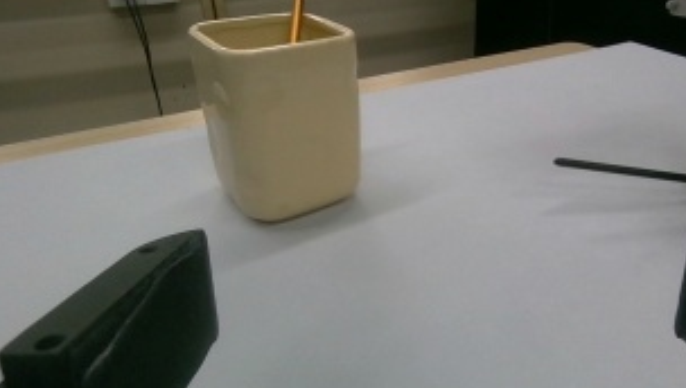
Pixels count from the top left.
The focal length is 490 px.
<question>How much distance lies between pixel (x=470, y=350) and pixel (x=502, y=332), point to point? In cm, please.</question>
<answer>2</answer>
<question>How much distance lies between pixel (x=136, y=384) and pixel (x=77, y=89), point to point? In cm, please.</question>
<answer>149</answer>
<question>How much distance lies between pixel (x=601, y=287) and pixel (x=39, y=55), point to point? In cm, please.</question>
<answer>143</answer>
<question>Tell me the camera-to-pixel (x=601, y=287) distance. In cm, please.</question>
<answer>25</answer>
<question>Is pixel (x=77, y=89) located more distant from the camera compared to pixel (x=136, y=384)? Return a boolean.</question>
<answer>true</answer>
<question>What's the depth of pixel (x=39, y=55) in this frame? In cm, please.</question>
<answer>131</answer>
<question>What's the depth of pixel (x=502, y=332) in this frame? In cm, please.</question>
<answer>23</answer>
